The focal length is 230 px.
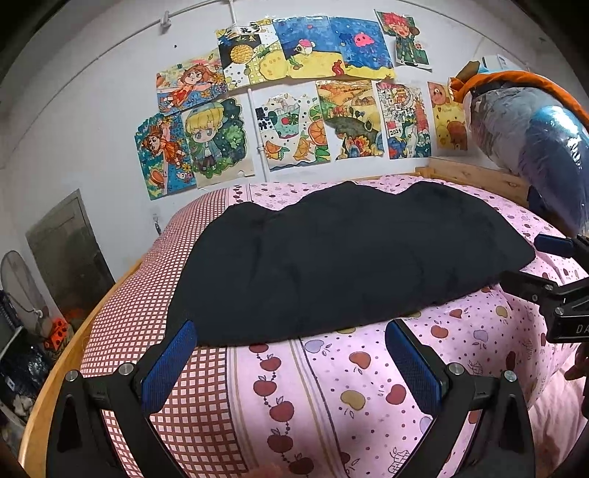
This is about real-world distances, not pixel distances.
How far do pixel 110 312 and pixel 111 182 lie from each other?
89.4 centimetres

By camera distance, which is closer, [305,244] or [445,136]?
[305,244]

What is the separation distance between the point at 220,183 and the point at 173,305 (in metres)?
0.774

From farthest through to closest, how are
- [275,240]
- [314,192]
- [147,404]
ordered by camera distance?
[314,192] → [275,240] → [147,404]

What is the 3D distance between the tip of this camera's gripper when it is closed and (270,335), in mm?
87

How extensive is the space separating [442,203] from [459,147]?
95.8cm

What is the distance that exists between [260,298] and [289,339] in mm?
55

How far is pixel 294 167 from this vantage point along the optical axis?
2.906 ft

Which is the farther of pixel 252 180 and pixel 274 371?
pixel 252 180

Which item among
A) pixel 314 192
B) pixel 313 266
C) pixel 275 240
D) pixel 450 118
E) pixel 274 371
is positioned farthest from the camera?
pixel 450 118

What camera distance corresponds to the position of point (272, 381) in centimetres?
17.2

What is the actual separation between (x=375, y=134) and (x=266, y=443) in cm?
105.8

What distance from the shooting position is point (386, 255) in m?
0.210

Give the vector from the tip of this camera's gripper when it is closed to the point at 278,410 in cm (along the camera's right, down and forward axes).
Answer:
(-0.9, 8.5, 1.7)

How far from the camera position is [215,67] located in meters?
0.652

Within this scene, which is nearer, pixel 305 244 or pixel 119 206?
pixel 305 244

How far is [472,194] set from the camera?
462mm

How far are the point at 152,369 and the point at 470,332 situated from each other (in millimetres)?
263

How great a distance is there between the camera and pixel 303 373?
0.587ft

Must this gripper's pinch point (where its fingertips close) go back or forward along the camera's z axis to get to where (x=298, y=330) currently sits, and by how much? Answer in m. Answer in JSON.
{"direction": "forward", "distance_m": 0.077}

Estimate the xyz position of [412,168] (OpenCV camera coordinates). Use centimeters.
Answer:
(58.1, -42.0, 91.8)

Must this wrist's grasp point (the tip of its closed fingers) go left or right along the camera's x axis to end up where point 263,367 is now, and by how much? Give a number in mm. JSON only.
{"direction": "left", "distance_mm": 24}

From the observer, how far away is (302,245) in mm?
238

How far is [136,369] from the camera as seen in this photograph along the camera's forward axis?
2.46 inches

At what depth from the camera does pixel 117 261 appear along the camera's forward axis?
0.986 m

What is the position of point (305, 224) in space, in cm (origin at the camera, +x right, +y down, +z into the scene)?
(1.7, -3.8, 27.2)

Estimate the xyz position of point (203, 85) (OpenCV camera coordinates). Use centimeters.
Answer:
(-36.1, -70.3, 68.4)
